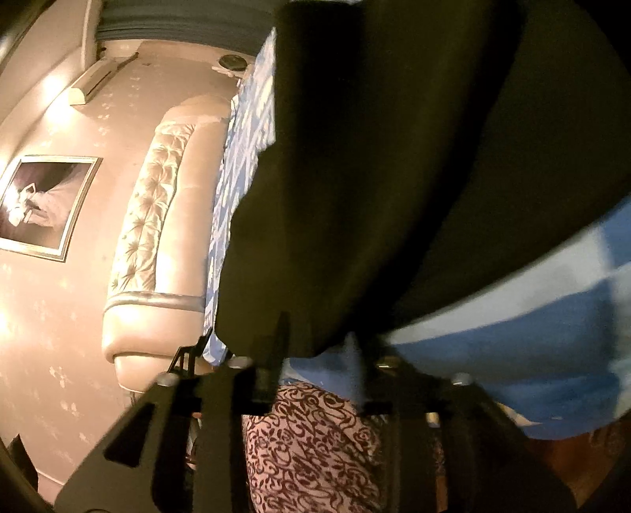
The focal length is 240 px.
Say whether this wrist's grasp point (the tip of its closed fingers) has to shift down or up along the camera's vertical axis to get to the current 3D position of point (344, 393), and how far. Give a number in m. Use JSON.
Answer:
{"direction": "down", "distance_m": 0.063}

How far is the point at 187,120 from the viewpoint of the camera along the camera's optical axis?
1390mm

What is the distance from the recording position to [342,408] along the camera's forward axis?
0.221 metres

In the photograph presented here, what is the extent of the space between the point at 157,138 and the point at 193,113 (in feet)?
1.068

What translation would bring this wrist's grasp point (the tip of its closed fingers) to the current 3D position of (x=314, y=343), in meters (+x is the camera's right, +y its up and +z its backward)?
(-0.002, -0.014, -0.005)

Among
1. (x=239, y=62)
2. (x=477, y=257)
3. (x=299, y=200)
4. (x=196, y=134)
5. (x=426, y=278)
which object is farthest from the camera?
(x=239, y=62)

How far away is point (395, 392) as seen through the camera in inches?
2.63

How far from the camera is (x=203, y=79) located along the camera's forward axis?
6.404ft

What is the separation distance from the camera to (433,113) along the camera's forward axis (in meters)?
0.078

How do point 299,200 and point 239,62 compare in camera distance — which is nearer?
point 299,200

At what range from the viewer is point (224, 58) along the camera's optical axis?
191.3cm

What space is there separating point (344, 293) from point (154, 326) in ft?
3.661

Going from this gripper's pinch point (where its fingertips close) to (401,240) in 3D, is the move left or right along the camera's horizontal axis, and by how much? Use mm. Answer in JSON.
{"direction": "right", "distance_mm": 34}

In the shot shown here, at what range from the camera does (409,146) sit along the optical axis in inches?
3.65

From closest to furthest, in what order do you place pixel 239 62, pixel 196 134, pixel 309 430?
pixel 309 430, pixel 196 134, pixel 239 62

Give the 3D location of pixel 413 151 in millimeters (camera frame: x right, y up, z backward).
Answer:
(41, 44, -90)

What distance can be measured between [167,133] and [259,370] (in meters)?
1.893

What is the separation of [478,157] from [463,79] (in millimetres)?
33

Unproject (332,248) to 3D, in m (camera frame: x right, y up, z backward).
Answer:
(0.009, 0.004, -0.130)

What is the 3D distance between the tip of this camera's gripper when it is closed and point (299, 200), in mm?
72

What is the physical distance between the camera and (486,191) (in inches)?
2.77

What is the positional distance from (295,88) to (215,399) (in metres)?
0.153

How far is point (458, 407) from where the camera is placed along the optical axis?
0.181 feet

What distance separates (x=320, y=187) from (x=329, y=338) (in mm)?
84

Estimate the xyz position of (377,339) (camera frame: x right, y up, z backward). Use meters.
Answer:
(0.031, -0.043, -0.116)

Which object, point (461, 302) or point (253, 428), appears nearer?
point (461, 302)
